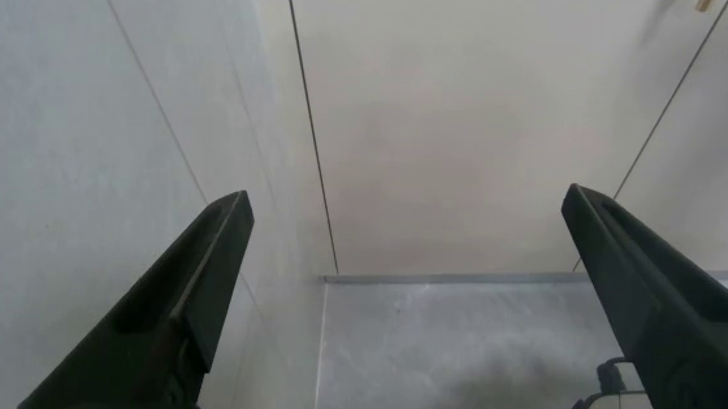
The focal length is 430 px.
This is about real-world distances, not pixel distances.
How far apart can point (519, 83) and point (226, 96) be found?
11.42 inches

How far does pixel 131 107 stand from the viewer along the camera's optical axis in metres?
0.194

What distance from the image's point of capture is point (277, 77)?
0.441m

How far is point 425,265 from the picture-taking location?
2.265 feet

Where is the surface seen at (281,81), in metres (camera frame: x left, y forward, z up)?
(0.083, 0.445, 0.126)

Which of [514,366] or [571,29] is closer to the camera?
[571,29]

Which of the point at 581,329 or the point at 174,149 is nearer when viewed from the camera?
the point at 174,149

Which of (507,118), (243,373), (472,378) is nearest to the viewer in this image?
(243,373)

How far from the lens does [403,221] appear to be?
608 millimetres

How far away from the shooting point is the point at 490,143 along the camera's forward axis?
0.498 meters

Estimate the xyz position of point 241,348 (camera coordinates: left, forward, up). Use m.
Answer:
(0.096, 0.334, -0.113)

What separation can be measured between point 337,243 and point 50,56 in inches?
20.10

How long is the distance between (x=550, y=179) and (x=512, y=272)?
0.702 feet

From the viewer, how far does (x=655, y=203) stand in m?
0.581

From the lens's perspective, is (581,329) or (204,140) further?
(581,329)

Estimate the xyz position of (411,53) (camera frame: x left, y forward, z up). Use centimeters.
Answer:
(-4.6, 41.1, 14.3)

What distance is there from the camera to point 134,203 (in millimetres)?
195

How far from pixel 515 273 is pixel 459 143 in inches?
12.29

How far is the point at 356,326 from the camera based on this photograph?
2.457 ft

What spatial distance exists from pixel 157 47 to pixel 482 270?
0.596m

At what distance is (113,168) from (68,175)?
2.6cm

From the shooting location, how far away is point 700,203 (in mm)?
581

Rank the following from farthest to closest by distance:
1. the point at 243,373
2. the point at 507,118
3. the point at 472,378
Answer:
the point at 472,378, the point at 507,118, the point at 243,373
